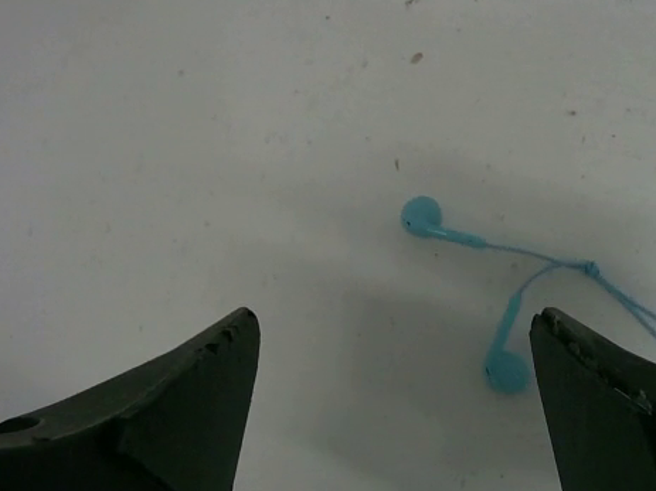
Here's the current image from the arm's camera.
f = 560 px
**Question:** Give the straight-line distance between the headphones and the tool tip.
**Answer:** 3.3 inches.

